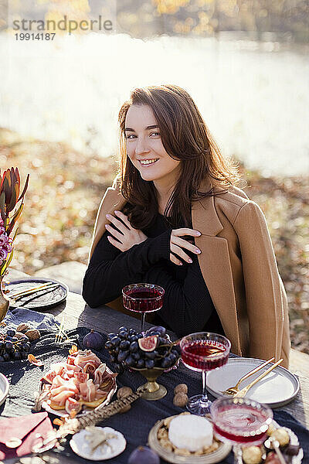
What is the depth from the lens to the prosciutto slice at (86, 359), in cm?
170.6
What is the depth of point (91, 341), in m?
1.90
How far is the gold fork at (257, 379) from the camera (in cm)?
167.6
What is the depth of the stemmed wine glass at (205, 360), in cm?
154.0
